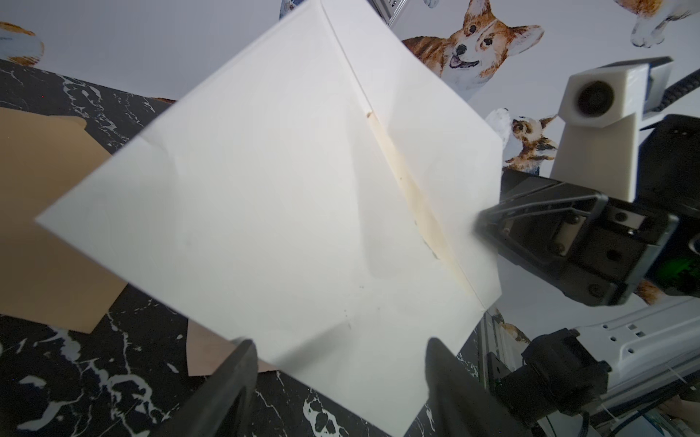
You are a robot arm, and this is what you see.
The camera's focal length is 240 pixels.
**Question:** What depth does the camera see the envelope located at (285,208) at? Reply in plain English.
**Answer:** Judging by eye, the envelope located at (285,208) is 0.103m from the camera.

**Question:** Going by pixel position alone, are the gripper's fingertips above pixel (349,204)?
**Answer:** No.

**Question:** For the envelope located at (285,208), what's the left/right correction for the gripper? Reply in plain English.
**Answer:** The TCP must translate sideways to align with the envelope located at (285,208), by 0.024m left.

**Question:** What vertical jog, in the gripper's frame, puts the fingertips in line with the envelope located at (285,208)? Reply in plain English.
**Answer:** According to the wrist camera, the envelope located at (285,208) sits relative to the claw's center line at 0.043m up.

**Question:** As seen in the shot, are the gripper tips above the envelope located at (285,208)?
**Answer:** No.

